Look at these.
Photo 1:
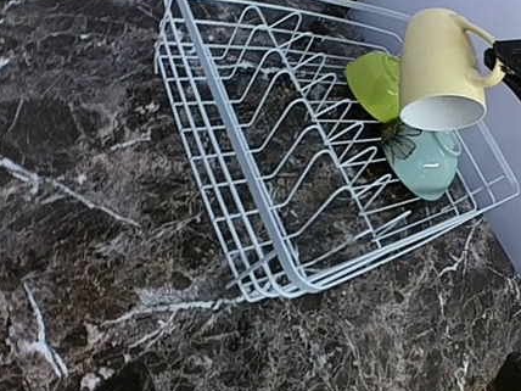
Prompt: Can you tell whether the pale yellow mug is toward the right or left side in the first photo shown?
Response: right

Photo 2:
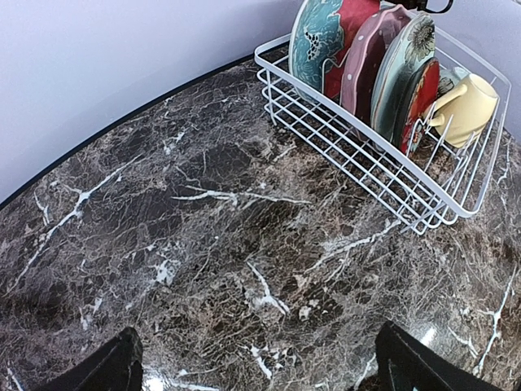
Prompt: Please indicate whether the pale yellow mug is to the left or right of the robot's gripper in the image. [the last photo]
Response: right

